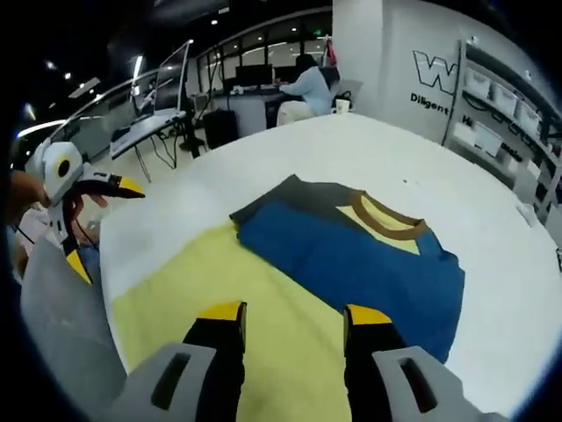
depth from camera for pixel column 198, row 265
Answer: 21.5 cm.
depth from camera for pixel column 400, row 301
Answer: 16.9 cm.
depth from camera for pixel column 219, row 281
Answer: 19.9 cm.
depth from camera for pixel column 270, row 375
Answer: 12.7 cm.
depth from camera for pixel column 259, row 298
Answer: 18.6 cm.
depth from camera for pixel column 370, row 211
Answer: 27.8 cm.
Check: pixel column 374, row 141 nearer than 30 cm to camera? True or false?
Answer: False.
How far are pixel column 219, row 281 and pixel column 259, row 298 from each other?
Answer: 5.3 cm.
